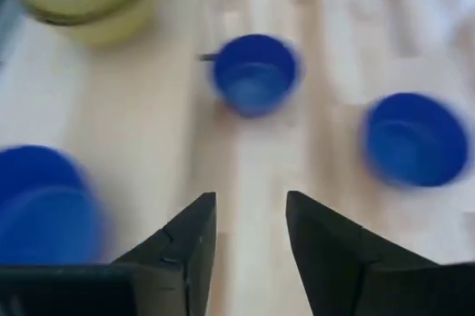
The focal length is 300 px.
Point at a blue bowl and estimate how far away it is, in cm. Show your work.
Location: (416, 147)
Edge pixels: (415, 93), (415, 185)
Size in the image = 185 - 93 = 92 px
Actual size ≈ 10.9 cm
Depth = focal length × actual size / size in the image = 300 × 10.9 / 92 = 35.5 cm
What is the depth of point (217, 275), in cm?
33.0
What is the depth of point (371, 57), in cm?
41.9
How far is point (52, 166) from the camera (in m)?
0.235
